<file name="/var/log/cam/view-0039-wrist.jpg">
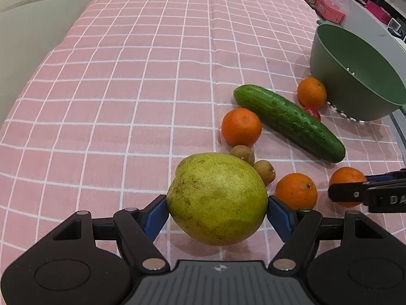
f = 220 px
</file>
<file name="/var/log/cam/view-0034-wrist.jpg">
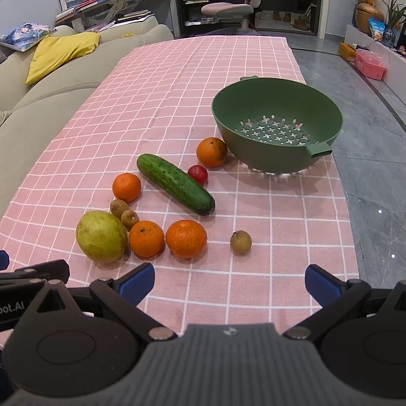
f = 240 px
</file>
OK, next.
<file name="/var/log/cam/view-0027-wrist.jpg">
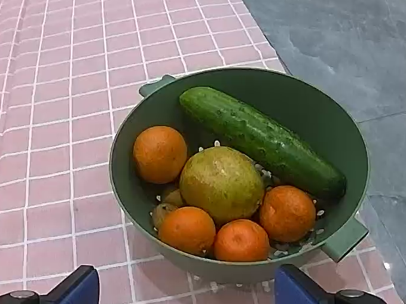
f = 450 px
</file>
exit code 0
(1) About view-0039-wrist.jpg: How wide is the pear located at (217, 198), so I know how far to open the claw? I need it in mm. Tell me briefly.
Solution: 60 millimeters, roughly.
